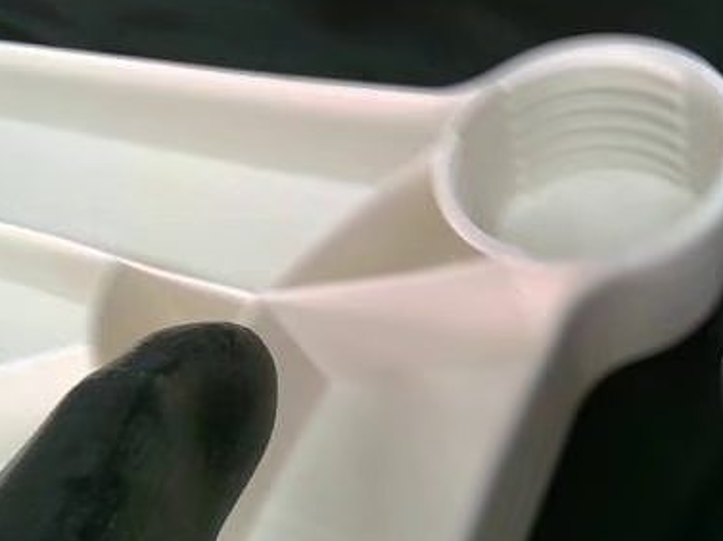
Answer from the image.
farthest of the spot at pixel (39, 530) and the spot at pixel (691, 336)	the spot at pixel (691, 336)
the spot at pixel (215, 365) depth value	88 mm
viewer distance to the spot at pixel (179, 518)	75 mm
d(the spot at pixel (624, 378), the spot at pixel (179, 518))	117 mm
